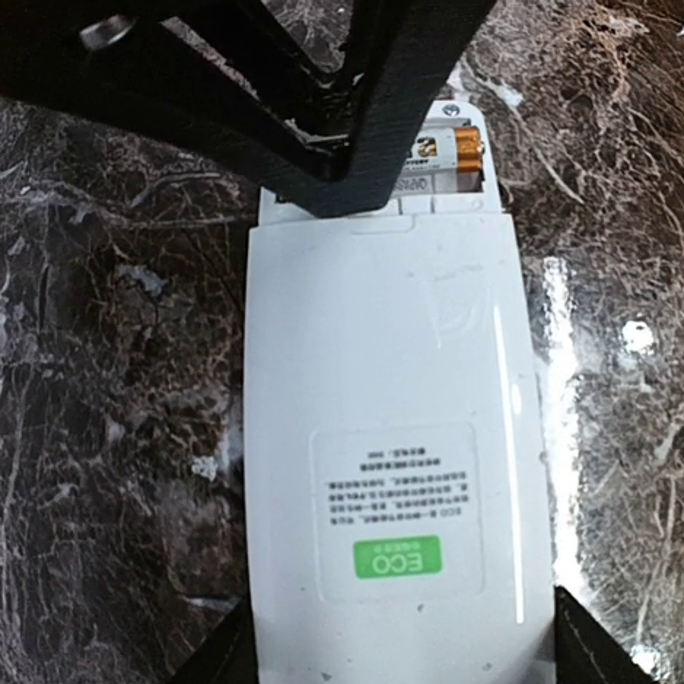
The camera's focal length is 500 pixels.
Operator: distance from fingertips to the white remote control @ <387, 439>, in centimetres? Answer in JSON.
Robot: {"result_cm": 4}
